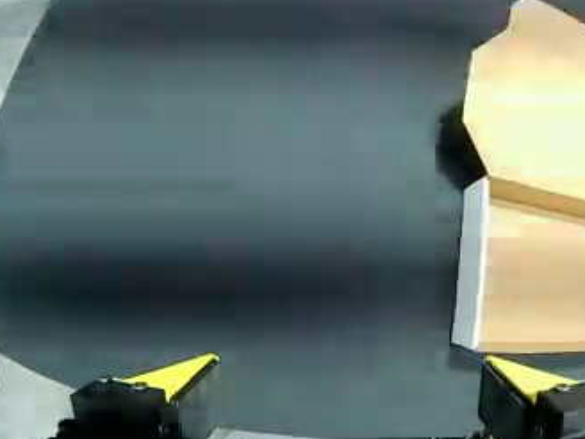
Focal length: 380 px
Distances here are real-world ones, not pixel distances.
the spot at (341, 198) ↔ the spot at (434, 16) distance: 237 mm
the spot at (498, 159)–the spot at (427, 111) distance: 87 mm
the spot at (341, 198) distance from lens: 313 mm
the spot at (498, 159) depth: 274 mm
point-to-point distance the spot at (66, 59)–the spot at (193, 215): 238 mm
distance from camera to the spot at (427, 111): 329 mm
